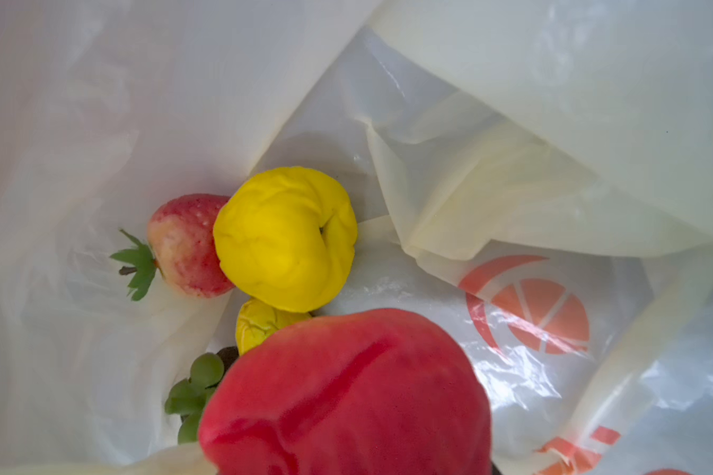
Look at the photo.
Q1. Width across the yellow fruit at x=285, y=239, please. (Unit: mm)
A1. 65 millimeters

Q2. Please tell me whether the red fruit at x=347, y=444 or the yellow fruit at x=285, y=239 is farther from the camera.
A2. the yellow fruit

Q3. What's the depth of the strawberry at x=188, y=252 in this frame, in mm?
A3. 198 millimeters

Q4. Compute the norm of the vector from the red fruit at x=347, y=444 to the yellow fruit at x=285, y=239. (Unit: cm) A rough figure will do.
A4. 10 centimeters

